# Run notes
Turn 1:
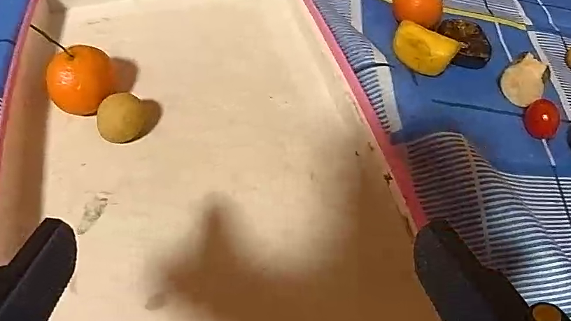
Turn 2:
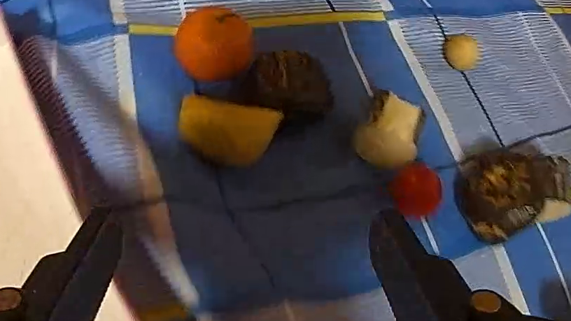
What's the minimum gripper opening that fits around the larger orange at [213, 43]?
4.0 cm

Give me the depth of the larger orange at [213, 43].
20.4 cm

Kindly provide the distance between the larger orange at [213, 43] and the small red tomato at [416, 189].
11.8 cm

